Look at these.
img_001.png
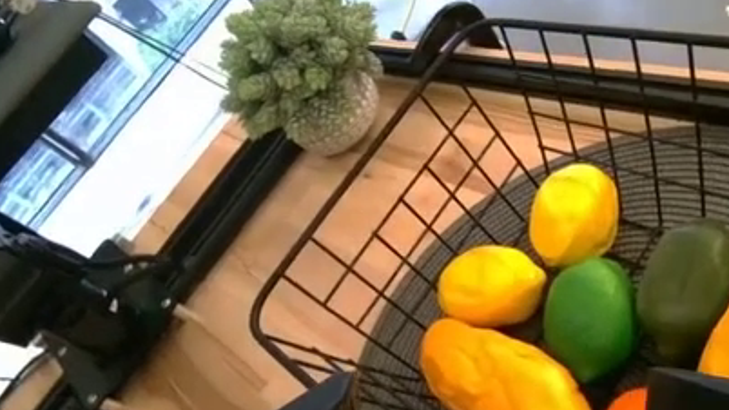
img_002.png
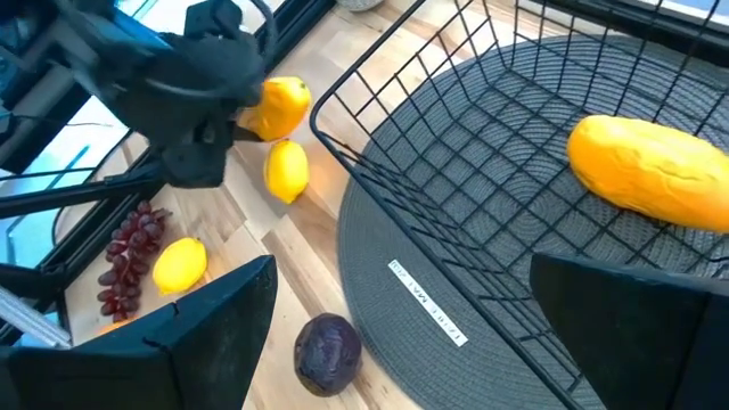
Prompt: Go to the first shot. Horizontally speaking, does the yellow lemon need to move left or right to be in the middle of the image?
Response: left

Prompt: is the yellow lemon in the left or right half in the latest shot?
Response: left

